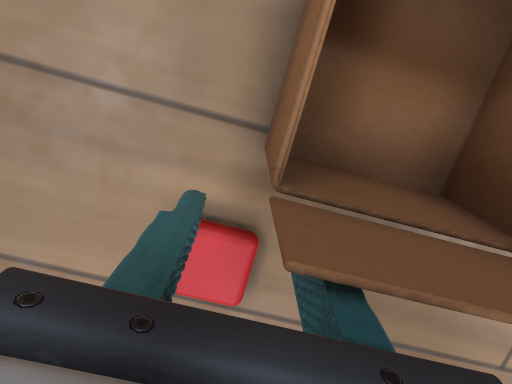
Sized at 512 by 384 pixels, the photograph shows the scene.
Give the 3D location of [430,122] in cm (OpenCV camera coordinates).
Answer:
(11.4, -4.5, 22.1)

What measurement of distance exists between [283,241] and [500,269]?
0.092 metres

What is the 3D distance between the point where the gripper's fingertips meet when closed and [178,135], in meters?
0.084

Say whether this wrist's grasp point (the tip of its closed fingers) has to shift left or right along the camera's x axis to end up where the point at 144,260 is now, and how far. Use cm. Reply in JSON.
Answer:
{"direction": "left", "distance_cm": 2.9}

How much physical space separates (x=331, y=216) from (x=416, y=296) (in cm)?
5.4

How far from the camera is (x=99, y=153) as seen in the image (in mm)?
229

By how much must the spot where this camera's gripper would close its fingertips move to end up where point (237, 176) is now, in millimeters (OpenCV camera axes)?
(-8, -29, 50)

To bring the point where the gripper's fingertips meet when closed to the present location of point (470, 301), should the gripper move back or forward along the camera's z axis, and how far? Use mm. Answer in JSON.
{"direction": "back", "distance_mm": 95}

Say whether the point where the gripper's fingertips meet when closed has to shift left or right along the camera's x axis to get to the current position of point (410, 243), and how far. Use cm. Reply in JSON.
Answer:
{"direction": "right", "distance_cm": 6.3}

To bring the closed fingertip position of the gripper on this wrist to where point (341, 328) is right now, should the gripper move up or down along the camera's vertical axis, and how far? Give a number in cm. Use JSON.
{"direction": "down", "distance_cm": 2.2}

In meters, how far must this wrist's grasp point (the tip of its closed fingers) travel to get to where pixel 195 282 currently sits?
0.080

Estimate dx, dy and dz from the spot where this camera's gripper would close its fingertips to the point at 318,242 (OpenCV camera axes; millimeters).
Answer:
(23, -3, -82)

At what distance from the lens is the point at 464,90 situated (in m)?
0.216

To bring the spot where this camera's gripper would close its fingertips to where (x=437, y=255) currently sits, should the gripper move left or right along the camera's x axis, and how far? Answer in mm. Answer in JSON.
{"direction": "right", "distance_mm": 70}

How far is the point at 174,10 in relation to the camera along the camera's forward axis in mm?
204

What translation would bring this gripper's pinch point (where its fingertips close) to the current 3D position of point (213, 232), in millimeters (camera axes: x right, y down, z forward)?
(-24, 9, 44)

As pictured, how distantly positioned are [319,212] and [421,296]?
0.057m

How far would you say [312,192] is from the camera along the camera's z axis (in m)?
0.149

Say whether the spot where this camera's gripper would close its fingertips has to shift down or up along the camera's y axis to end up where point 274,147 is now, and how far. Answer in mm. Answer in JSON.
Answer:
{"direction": "up", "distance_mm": 39}

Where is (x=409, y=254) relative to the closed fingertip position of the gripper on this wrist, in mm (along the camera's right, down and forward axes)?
(57, 3, -69)
